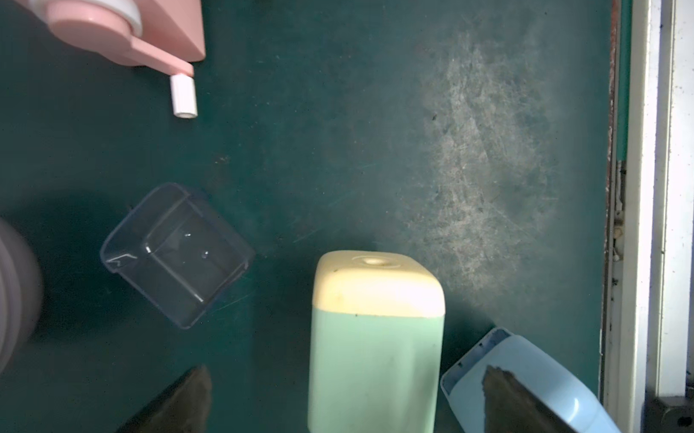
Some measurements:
Where along the depth axis is the spot at x=175, y=117, counting from the camera? Round it. -> Approximately 18 cm
Where along the depth axis is the spot at x=65, y=75, counting from the camera? Round it. -> Approximately 18 cm
Where along the depth axis is the spot at x=658, y=22, counting from the camera? Round it. -> Approximately 19 cm
Where along the depth axis is the spot at x=657, y=389, counting from the camera? Round it. -> Approximately 19 cm
Where along the depth axis is the spot at x=597, y=335, counting from the camera? Round it. -> Approximately 19 cm
Where along the depth axis is the spot at x=252, y=384, counting from the camera? Round it. -> Approximately 19 cm
Let me know the depth of the spot at x=111, y=82. Round it. -> Approximately 18 cm
Straight-line distance, the spot at x=658, y=22 to the spot at x=175, y=117? Round it. -> Approximately 32 cm
